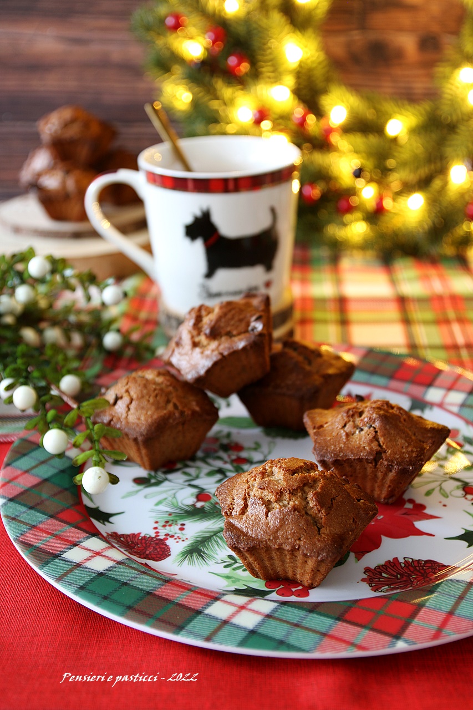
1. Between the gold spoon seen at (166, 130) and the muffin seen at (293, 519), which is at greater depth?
gold spoon
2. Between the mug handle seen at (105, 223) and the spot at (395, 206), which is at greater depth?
spot at (395, 206)
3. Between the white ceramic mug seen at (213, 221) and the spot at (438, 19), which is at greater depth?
spot at (438, 19)
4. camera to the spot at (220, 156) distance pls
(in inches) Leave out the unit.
23.0
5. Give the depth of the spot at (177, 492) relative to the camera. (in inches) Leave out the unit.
17.9
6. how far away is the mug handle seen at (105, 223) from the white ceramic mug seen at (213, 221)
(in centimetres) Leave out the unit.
8.4
